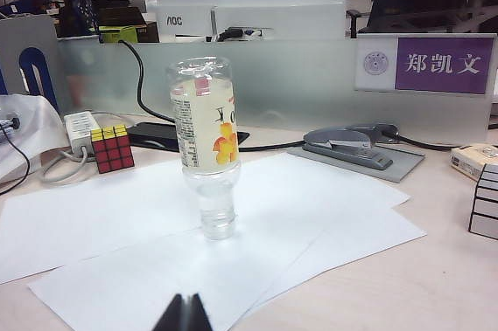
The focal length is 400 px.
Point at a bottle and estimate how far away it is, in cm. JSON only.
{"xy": [201, 91], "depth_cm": 37.7}
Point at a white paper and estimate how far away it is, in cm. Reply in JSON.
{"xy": [49, 229], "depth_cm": 51.4}
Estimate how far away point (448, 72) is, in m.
0.576
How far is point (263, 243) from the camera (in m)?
0.442
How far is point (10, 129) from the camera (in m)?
0.738
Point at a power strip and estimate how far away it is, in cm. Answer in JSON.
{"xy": [80, 123], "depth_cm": 77.2}
